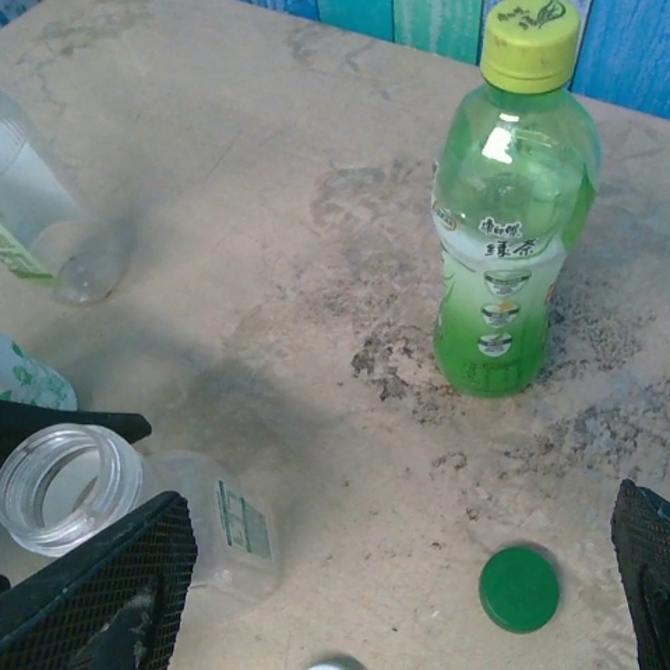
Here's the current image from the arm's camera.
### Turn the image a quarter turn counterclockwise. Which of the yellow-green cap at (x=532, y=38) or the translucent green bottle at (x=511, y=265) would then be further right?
the translucent green bottle

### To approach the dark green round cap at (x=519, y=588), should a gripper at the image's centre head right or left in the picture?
right

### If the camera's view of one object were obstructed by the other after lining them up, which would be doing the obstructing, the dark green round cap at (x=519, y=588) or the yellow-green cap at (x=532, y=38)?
the yellow-green cap

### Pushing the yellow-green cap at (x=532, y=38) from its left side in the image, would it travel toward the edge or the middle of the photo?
the edge

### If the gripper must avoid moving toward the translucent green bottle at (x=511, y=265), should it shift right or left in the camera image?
left

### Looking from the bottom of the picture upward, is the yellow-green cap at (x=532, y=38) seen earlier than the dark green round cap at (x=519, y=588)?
no

